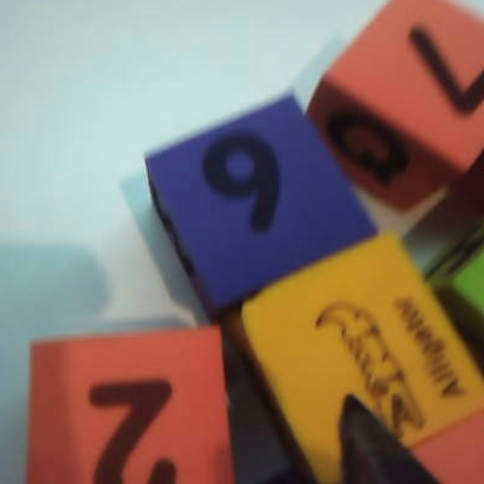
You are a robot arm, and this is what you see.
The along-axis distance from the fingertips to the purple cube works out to 7.3 cm.
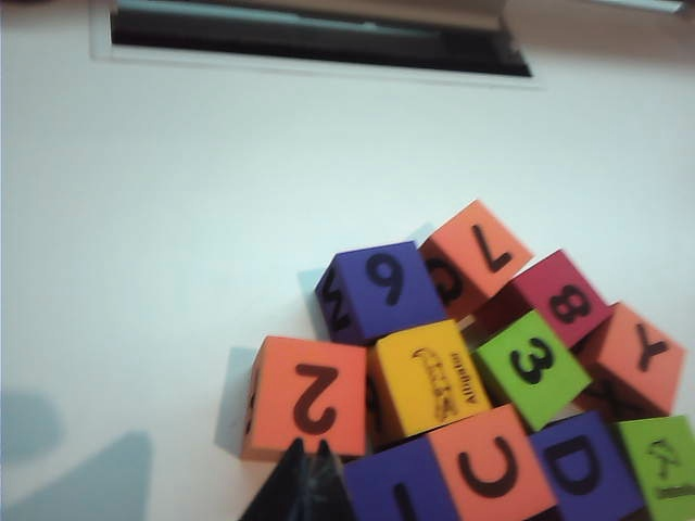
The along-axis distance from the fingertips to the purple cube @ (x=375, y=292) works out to 15.8 cm.
